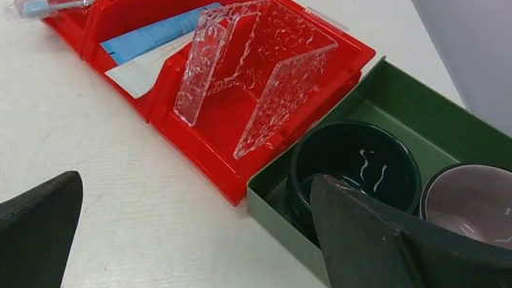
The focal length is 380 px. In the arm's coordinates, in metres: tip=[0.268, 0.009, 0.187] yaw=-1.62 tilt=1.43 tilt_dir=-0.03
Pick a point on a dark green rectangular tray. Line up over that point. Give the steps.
Dark green rectangular tray: pixel (442, 135)
Spot straight below the gripper: (218, 282)
Error right in the image ≈ 0.214 m
Error up in the image ≈ 0.125 m
Image right, in the arm's axes = (cos(yaw), sin(yaw)) = (cos(-1.62), sin(-1.62)) = (-0.049, -0.999)
Image up, in the arm's axes = (-sin(yaw), cos(yaw)) = (0.999, -0.049)
Move = error right × image right + error up × image up = 0.214 × (-0.049, -0.999) + 0.125 × (0.999, -0.049) = (0.114, -0.220) m
New position = tip + move = (0.268, 0.009) + (0.114, -0.220) = (0.382, -0.211) m
Length of the move = √(0.114² + (-0.220)²) = 0.248 m
Already lined up (within 0.02 m)? 0.248 ≥ 0.02, so no
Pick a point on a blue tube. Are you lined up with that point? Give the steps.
Blue tube: pixel (129, 45)
Spot straight below the gripper: (218, 282)
Error right in the image ≈ -0.090 m
Error up in the image ≈ 0.233 m
Image right, in the arm's axes = (cos(yaw), sin(yaw)) = (cos(-1.62), sin(-1.62)) = (-0.049, -0.999)
Image up, in the arm's axes = (-sin(yaw), cos(yaw)) = (0.999, -0.049)
Move = error right × image right + error up × image up = -0.090 × (-0.049, -0.999) + 0.233 × (0.999, -0.049) = (0.237, 0.078) m
New position = tip + move = (0.268, 0.009) + (0.237, 0.078) = (0.505, 0.087) m
Length of the move = √(0.237² + 0.078²) = 0.250 m
Lined up (within 0.02 m)? 0.250 ≥ 0.02, so no
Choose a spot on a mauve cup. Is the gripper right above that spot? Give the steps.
Mauve cup: pixel (466, 201)
Spot straight below the gripper: (218, 282)
Error right in the image ≈ 0.194 m
Error up in the image ≈ 0.047 m
Image right, in the arm's axes = (cos(yaw), sin(yaw)) = (cos(-1.62), sin(-1.62)) = (-0.049, -0.999)
Image up, in the arm's axes = (-sin(yaw), cos(yaw)) = (0.999, -0.049)
Move = error right × image right + error up × image up = 0.194 × (-0.049, -0.999) + 0.047 × (0.999, -0.049) = (0.037, -0.196) m
New position = tip + move = (0.268, 0.009) + (0.037, -0.196) = (0.305, -0.187) m
Length of the move = √(0.037² + (-0.196)²) = 0.199 m
Lined up (within 0.02 m)? 0.199 ≥ 0.02, so no
